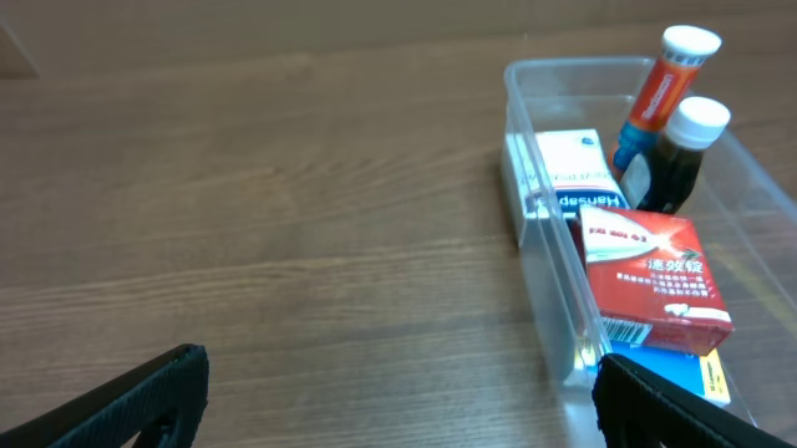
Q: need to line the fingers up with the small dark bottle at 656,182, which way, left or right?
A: Right for the small dark bottle at 656,182.
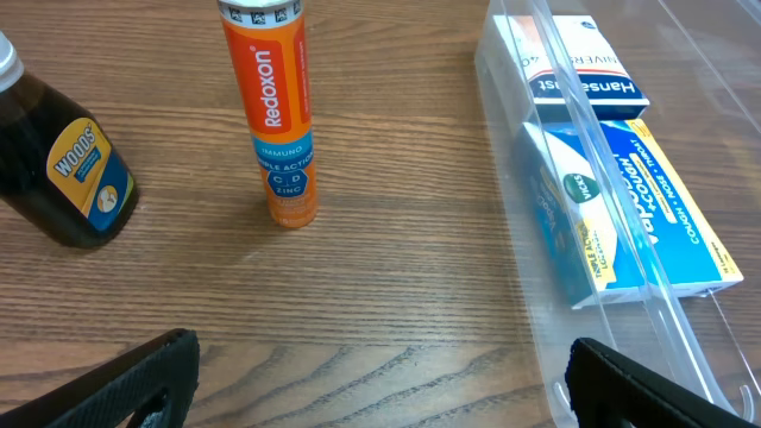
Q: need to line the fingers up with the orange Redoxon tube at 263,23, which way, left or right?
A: Left for the orange Redoxon tube at 263,23.
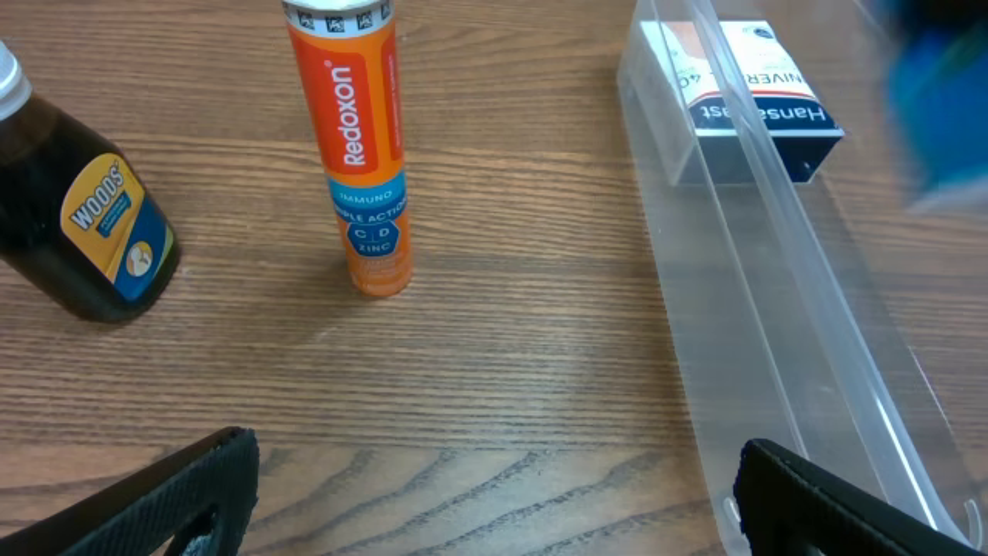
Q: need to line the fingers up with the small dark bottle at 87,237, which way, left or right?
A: Left for the small dark bottle at 87,237.
